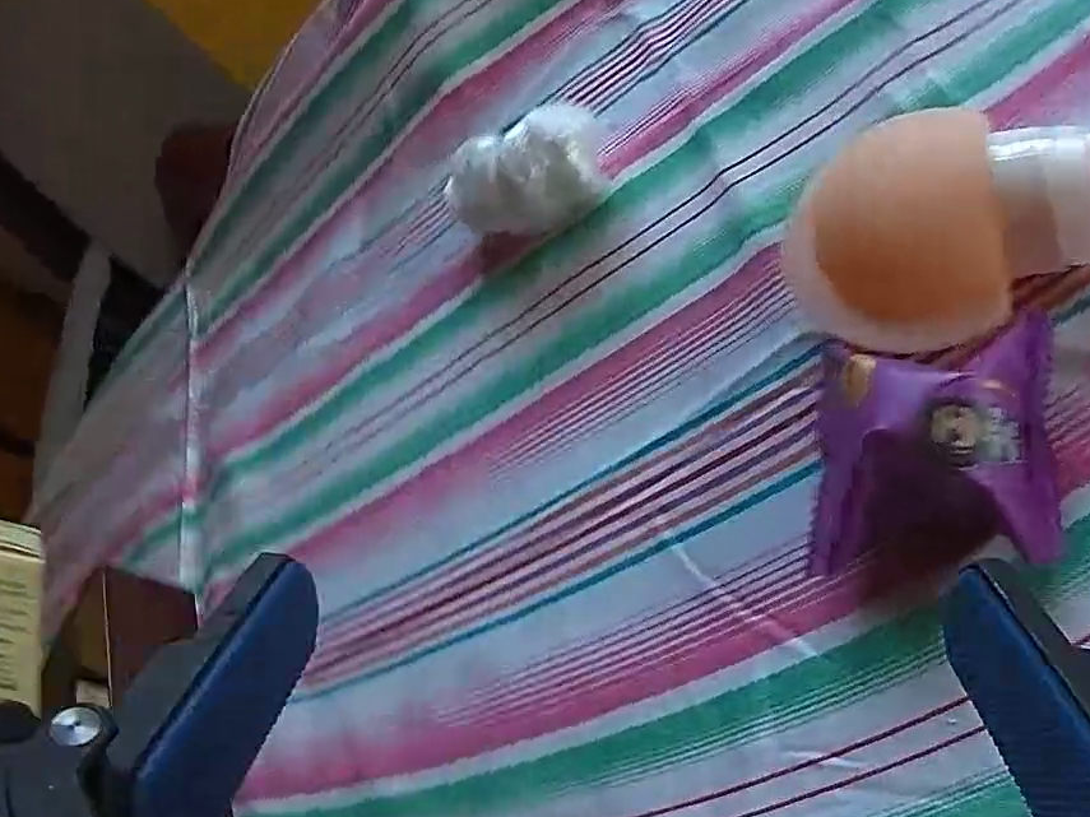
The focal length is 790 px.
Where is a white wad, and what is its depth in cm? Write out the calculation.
Location: (524, 176)
Opposite edges: (503, 127), (558, 232)
Size in the image = sqrt((558 - 503)**2 + (232 - 127)**2) = 119 px
Physical size ~ 4.4 cm
Distance from the camera = focal length * physical size / size in the image = 790 * 4.4 / 119 = 29.2 cm
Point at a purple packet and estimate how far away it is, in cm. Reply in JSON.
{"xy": [937, 463], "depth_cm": 15.1}
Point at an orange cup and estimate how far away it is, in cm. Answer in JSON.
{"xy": [899, 246], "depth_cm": 17.9}
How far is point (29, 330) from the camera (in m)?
1.267
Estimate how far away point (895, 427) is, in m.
0.156
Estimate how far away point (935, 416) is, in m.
0.152
